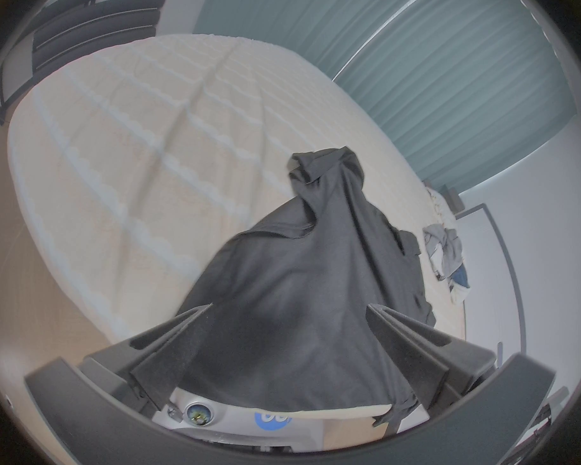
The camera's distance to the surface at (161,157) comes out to five inches.
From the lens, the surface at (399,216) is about seventeen inches away.
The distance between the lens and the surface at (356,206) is ten inches.
